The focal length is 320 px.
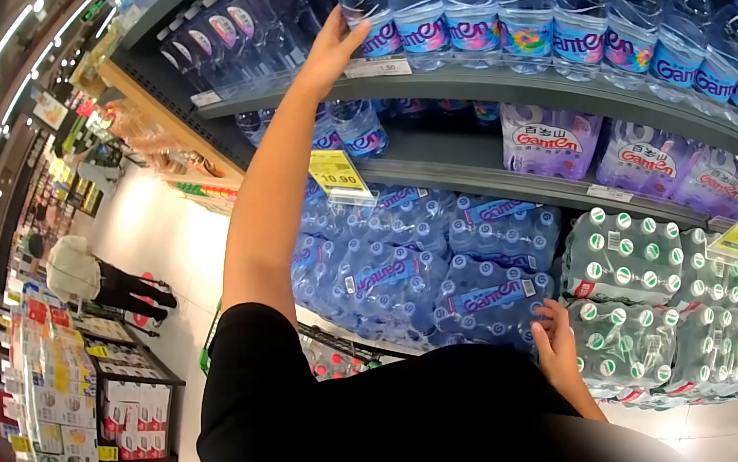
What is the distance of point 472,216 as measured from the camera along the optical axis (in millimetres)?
737

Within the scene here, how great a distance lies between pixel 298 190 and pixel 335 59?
178 mm

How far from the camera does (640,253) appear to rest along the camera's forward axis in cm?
44.1

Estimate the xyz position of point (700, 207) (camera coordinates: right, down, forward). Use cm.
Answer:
(72.7, -6.6, 40.1)

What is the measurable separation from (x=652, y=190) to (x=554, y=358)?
416 mm

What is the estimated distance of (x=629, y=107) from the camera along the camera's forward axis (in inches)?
13.25

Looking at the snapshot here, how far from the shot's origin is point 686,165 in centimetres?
34.1

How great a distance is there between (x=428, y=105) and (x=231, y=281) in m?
0.646

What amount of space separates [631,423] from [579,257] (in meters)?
1.392

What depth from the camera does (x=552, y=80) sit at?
0.342 metres

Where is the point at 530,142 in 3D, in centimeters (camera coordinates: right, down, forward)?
(29.4, -16.7, 51.4)

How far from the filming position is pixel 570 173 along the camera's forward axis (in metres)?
0.535

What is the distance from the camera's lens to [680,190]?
407mm

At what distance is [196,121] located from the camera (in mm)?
721

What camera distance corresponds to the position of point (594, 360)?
437mm

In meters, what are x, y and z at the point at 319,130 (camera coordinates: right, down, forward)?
(-0.125, -0.245, 0.745)

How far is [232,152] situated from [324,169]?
12.13 inches

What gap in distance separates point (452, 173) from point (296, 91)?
20.39 inches
